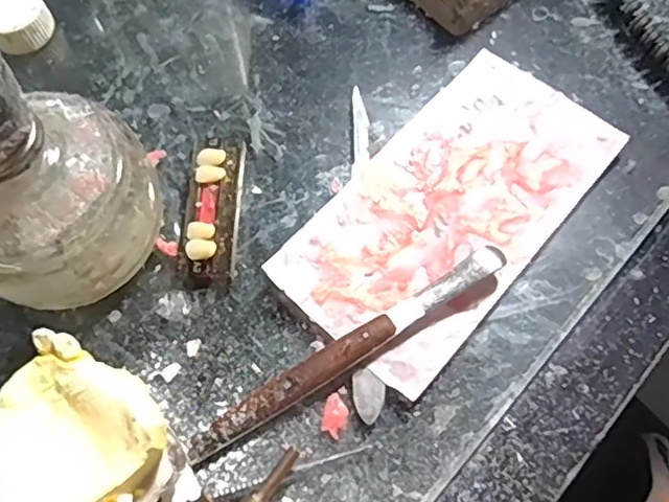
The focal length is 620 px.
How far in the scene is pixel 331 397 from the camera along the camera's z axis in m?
0.224

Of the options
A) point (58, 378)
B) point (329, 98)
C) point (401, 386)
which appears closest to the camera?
point (58, 378)

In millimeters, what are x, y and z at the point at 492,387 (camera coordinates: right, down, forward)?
(58, 50, 228)

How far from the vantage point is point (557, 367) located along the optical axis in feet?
0.766

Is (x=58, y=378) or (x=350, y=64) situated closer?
(x=58, y=378)

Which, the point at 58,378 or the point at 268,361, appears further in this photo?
the point at 268,361

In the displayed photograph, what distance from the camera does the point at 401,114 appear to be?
0.895ft

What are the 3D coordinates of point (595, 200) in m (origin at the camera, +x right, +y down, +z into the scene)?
(0.106, -0.021, 0.253)

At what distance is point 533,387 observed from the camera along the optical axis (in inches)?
9.10

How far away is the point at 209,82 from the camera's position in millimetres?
280

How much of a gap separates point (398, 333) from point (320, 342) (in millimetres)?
30

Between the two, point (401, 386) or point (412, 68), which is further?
point (412, 68)

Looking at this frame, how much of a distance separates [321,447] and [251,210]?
98 mm

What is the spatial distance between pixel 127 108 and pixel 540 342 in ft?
0.654

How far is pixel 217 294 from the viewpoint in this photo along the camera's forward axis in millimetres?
241

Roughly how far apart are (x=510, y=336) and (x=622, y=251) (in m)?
0.059

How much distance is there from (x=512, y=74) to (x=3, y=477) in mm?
246

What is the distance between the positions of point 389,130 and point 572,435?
141 mm

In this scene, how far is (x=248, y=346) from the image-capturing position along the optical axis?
0.770ft

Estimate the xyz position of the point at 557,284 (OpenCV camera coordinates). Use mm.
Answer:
(87, 13, 243)

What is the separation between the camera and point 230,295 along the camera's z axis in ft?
0.792

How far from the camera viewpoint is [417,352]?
23.0 centimetres

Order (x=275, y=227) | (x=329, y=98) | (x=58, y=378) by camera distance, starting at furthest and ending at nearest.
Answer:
1. (x=329, y=98)
2. (x=275, y=227)
3. (x=58, y=378)
